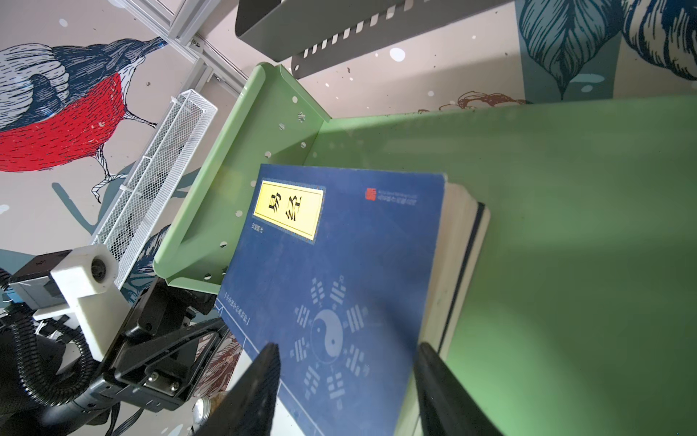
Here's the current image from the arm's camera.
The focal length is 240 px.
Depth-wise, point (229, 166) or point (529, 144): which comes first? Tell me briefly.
Point (529, 144).
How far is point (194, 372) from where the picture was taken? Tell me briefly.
Around 22 cm.
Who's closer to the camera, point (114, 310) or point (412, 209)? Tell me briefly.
Looks like point (412, 209).
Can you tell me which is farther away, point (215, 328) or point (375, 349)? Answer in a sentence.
Point (215, 328) is farther.
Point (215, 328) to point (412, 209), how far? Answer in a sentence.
It's about 20 cm.
